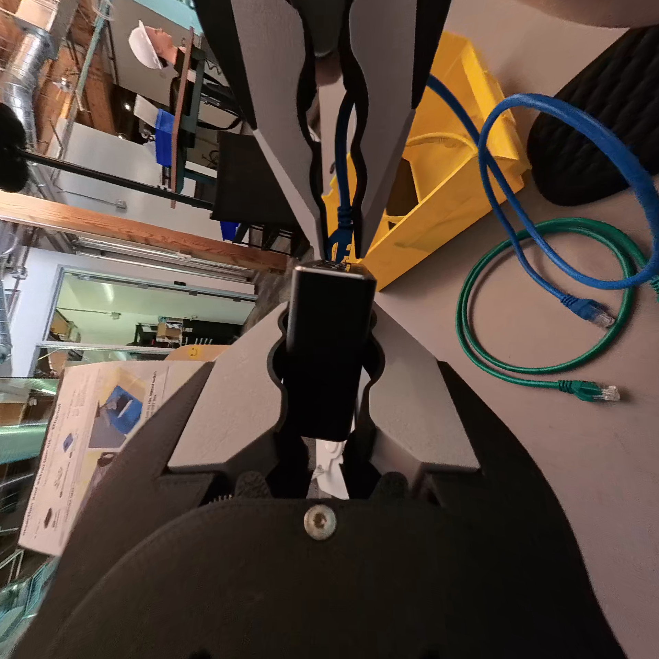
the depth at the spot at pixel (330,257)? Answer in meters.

~0.147 m

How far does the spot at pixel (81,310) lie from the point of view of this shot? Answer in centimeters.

~461.5 cm

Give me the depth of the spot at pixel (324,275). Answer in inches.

~3.4 in

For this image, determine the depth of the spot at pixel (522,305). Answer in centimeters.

~29.7 cm

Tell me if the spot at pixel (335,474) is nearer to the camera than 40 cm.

No

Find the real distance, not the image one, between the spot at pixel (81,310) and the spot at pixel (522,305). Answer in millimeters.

~6135 mm

